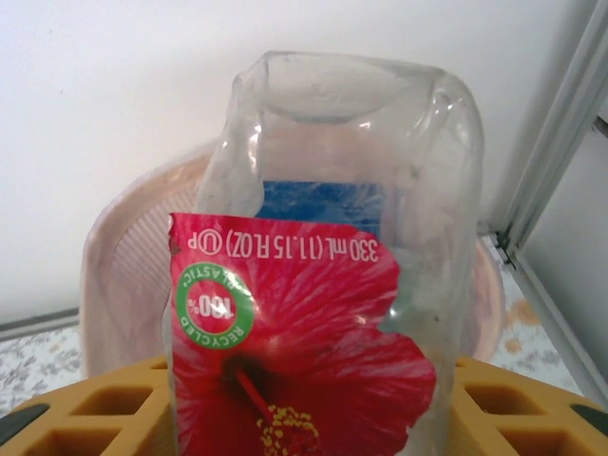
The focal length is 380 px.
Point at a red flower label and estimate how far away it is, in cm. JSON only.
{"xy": [286, 368], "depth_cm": 5.7}
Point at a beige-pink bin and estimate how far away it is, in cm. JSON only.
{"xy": [125, 284], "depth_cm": 26.5}
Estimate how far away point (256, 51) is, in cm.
35.0
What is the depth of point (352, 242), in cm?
6.2
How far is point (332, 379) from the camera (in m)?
0.06
